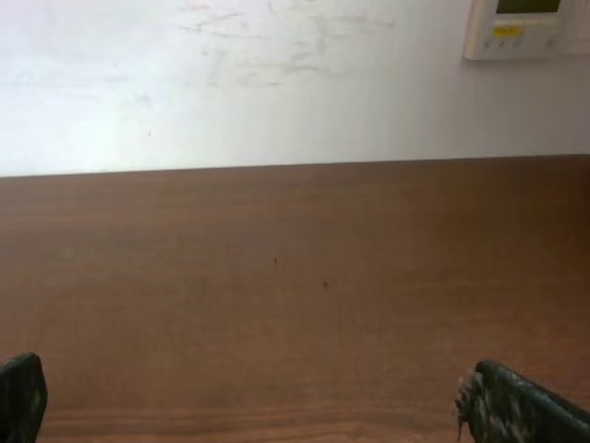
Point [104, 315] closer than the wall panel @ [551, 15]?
Yes.
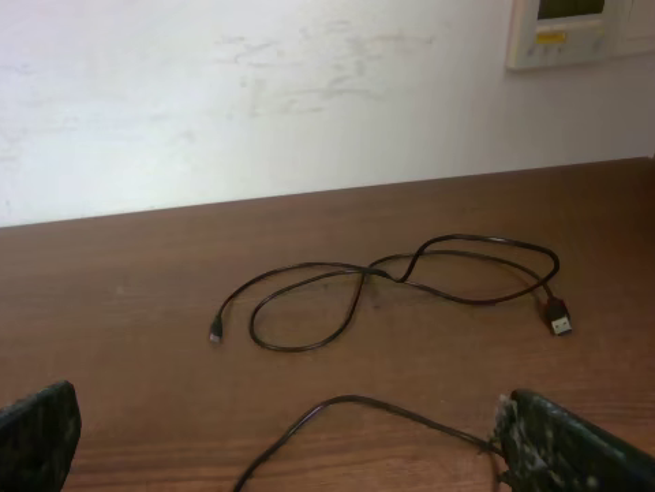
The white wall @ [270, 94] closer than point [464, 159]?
Yes.
